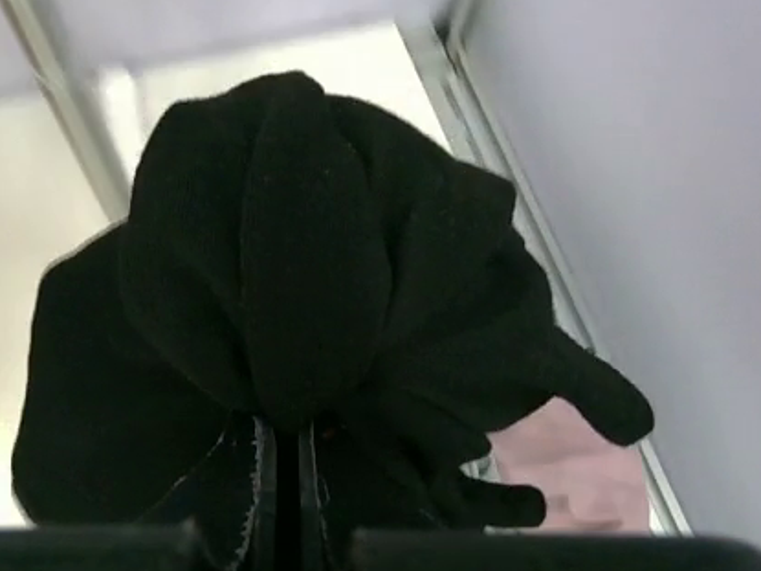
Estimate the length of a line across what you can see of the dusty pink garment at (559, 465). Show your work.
Actual size: about 9.3 cm
Edge pixels: (497, 465), (640, 465)
Size in the image = 640 - 497 = 143 px
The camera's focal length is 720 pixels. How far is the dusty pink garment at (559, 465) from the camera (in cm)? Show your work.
Depth = focal length * actual size / size in the image = 720 * 9.3 / 143 = 46.8 cm
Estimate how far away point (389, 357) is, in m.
0.124
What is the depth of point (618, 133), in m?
0.564
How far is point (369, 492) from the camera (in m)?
0.091
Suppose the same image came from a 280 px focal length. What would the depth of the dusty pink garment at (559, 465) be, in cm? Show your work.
Depth = focal length * actual size / size in the image = 280 * 9.3 / 143 = 18.2 cm
